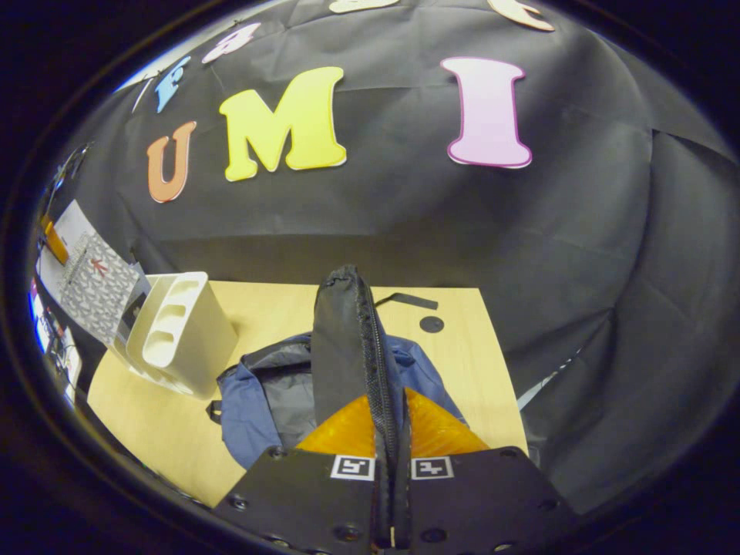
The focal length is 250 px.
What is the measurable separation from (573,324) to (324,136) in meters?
0.875

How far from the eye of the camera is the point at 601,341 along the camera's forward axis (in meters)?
0.503

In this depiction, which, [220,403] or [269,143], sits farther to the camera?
[269,143]

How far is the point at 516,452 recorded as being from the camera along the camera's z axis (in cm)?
5.4

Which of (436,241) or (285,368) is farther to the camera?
(436,241)

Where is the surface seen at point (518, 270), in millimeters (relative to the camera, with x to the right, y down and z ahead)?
(365, -29, 555)

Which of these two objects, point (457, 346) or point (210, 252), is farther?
point (210, 252)

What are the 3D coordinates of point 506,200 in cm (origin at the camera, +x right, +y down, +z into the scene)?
(28.4, -19.3, 46.3)

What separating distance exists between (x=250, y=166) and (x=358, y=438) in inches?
27.67

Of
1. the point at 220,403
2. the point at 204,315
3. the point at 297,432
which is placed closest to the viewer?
the point at 297,432

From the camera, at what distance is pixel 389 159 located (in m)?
0.477

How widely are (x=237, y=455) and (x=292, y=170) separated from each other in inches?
26.47

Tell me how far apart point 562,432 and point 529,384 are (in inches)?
11.06

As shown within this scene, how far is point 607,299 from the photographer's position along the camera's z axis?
485 mm

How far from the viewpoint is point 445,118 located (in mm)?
390

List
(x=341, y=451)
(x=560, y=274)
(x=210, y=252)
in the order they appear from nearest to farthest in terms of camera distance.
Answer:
1. (x=341, y=451)
2. (x=560, y=274)
3. (x=210, y=252)

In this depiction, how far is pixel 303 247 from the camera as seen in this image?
65.1 cm

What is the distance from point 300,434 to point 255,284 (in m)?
0.596

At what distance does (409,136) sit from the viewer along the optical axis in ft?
1.434

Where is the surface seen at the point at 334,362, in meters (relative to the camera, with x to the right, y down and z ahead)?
(-0.024, 0.062, 0.157)

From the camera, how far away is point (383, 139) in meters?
0.455

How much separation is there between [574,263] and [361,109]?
638 mm

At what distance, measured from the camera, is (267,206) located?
0.607 m
